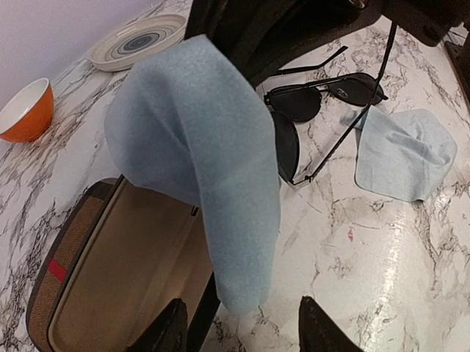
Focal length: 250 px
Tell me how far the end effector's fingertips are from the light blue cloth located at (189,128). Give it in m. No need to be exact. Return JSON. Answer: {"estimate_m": 0.07}
